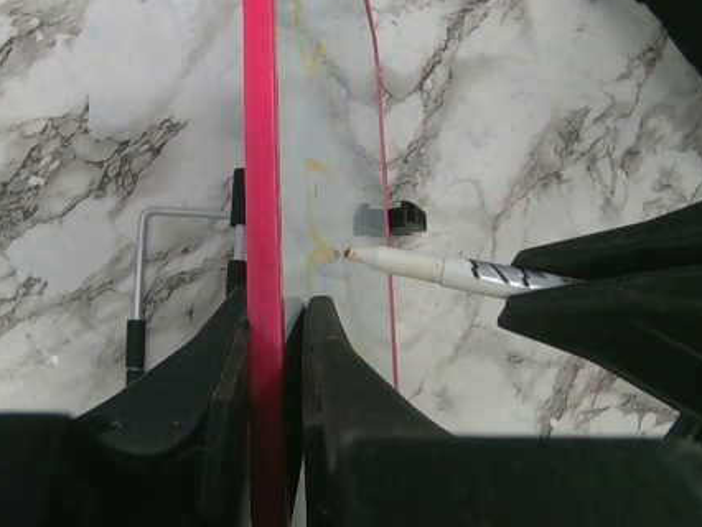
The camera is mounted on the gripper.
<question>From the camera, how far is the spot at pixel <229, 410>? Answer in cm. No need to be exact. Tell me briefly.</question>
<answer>9 centimetres or so.</answer>
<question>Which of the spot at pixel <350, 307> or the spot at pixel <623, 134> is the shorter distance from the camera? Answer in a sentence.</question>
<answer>It's the spot at pixel <350, 307>.</answer>
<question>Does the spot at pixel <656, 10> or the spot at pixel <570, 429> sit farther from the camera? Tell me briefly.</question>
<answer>The spot at pixel <656, 10>, by depth.</answer>
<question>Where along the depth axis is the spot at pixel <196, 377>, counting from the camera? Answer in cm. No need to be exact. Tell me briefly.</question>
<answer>9 centimetres, roughly.</answer>
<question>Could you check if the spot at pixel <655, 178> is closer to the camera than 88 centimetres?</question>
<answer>Yes.</answer>
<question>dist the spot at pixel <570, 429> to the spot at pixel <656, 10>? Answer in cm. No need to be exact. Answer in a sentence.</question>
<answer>They're about 35 centimetres apart.</answer>
